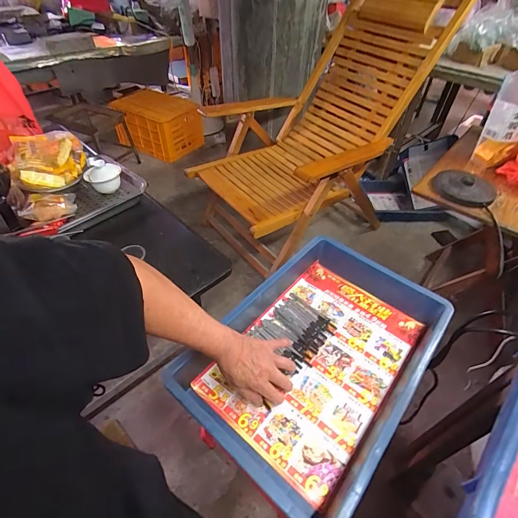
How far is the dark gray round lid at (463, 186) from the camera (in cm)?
80.9
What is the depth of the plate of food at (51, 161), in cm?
74.6
